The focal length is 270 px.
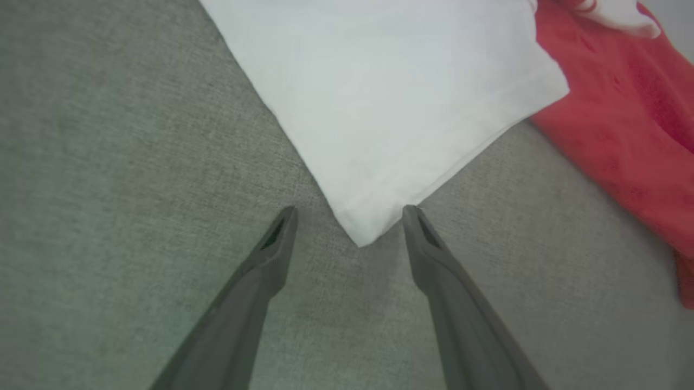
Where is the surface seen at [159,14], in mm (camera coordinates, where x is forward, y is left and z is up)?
(88, 67, 68)

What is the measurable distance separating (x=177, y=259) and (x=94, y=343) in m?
0.041

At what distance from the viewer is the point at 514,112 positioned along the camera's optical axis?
127mm

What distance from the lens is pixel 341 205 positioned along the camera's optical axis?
11.0cm

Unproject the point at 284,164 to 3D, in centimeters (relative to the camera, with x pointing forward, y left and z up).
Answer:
(10.3, 2.5, 1.7)

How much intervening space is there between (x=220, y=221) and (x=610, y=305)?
8.72 inches

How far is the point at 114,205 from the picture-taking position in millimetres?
83

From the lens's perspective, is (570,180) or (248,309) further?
(570,180)

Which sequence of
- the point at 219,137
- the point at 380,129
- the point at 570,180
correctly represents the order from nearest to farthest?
the point at 219,137
the point at 380,129
the point at 570,180

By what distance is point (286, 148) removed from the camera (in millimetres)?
103

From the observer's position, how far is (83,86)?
80mm

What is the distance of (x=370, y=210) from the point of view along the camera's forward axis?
111mm

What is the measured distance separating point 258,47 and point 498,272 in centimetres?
14.6

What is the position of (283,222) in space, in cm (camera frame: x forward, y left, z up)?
(9.6, 2.3, -0.6)

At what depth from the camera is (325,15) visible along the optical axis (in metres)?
0.103

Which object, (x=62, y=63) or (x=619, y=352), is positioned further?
(x=619, y=352)

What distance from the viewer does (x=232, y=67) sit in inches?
3.72

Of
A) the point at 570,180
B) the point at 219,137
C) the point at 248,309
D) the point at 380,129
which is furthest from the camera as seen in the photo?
the point at 570,180

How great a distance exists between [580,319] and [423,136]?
0.145 m

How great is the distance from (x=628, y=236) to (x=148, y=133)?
25.9 centimetres

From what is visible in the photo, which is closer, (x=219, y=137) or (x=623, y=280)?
(x=219, y=137)

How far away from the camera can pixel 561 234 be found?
13.8 centimetres

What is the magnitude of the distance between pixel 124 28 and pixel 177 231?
72mm
